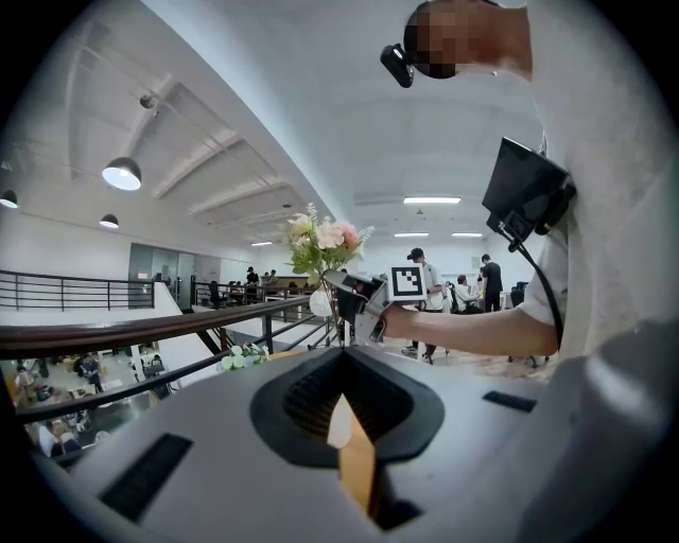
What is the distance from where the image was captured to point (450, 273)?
4776 millimetres

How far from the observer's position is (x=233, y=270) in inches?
214.17

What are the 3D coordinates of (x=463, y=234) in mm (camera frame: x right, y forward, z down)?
(4181, 4608, -1258)

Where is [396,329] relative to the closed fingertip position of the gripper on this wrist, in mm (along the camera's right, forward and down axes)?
(102, 185, 60)

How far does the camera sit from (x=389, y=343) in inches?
108.52

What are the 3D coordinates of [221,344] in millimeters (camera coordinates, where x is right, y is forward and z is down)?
(-3647, 3997, 2226)

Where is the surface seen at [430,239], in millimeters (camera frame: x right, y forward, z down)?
(3121, 5083, -1134)

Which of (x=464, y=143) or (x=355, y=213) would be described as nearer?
(x=464, y=143)

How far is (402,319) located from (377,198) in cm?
436.7

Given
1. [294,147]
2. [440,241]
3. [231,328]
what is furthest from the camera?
[440,241]

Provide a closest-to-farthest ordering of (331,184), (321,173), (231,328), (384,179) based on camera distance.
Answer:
(321,173) < (331,184) < (384,179) < (231,328)

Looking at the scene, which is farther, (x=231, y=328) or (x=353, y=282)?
(x=231, y=328)

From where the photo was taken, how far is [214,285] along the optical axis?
178.78 inches

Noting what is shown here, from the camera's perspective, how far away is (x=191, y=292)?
4.28 m

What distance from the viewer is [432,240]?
16.597 ft

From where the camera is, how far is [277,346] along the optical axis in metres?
3.27

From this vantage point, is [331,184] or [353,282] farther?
[331,184]

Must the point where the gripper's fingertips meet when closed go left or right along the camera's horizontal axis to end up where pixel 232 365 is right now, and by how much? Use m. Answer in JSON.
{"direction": "left", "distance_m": 0.314}

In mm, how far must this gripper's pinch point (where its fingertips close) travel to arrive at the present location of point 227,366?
465

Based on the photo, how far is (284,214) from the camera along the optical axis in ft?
15.99

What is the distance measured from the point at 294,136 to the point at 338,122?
1486mm

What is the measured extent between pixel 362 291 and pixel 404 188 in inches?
164.63

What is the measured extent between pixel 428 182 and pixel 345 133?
7.417 ft

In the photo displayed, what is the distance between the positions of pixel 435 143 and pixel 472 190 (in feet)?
6.52

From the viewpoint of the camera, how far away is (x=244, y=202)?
4003 mm

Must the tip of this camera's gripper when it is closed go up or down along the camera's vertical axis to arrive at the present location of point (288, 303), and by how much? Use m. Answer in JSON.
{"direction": "down", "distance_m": 0.205}

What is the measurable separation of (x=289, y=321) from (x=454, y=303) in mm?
3996
